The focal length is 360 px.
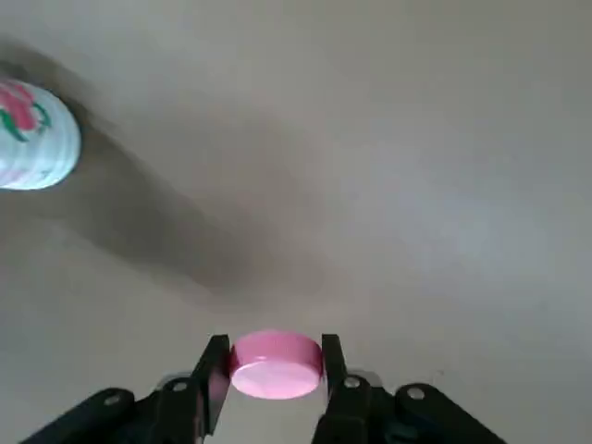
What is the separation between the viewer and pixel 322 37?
22.1 cm

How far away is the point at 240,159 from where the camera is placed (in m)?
0.23

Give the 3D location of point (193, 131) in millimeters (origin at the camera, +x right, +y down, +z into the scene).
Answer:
(-67, -60, 232)

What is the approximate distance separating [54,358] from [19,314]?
0.132 feet

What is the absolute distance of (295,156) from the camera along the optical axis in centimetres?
23.2

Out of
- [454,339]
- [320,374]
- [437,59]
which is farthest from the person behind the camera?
[454,339]

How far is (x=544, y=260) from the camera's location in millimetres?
238

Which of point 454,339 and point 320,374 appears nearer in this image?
point 320,374

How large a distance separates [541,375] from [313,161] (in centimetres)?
21.9

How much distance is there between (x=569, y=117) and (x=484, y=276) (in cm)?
11.3

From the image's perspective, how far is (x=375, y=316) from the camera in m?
0.25

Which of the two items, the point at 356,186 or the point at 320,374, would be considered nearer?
the point at 320,374

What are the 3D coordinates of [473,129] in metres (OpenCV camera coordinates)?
(0.112, -0.060, 0.226)

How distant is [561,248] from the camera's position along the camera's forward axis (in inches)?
9.29

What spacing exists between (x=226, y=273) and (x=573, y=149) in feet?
0.79

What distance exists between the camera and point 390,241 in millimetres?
239

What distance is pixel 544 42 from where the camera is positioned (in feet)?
0.71

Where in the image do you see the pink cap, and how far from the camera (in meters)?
[277,363], 0.138 meters
